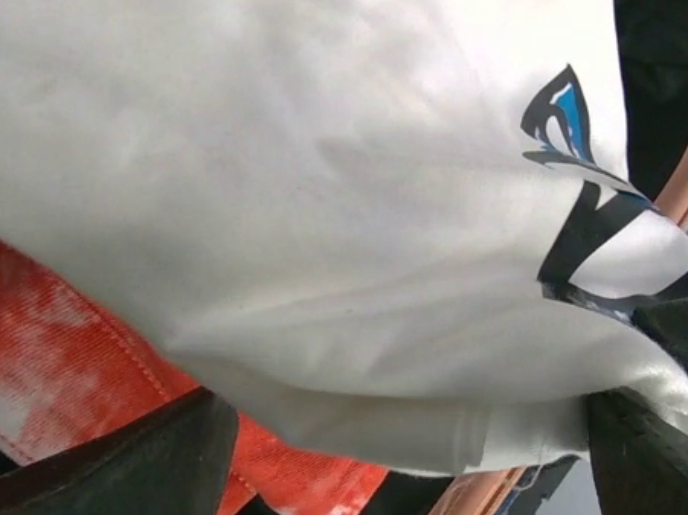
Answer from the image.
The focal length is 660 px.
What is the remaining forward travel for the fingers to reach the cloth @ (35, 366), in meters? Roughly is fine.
Looks like 0.01 m.
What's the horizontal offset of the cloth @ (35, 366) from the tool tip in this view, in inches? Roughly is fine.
Looks like 4 in to the left.
